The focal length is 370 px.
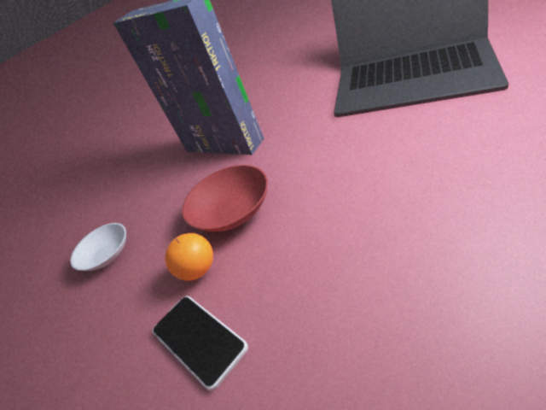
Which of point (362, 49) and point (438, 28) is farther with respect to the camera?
point (362, 49)

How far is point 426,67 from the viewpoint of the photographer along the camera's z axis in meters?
0.794

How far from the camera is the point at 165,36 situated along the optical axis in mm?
660

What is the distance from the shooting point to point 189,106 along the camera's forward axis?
2.513ft

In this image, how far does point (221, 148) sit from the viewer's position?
0.819 m

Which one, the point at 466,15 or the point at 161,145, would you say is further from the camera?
the point at 161,145

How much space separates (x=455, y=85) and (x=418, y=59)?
0.154 metres

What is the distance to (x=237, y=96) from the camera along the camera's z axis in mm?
725

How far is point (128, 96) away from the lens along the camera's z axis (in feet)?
4.352

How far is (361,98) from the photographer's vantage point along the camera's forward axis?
0.791 metres

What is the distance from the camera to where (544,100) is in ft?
2.049

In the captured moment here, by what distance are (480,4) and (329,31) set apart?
47.4cm

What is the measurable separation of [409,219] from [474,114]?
0.270 m

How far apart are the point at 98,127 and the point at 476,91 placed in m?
1.064

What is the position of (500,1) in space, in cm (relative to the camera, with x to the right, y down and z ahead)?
(57.4, -51.4, 94.0)

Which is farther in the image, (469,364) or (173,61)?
(173,61)

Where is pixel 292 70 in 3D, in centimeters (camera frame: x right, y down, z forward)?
(5.4, -37.5, 103.8)
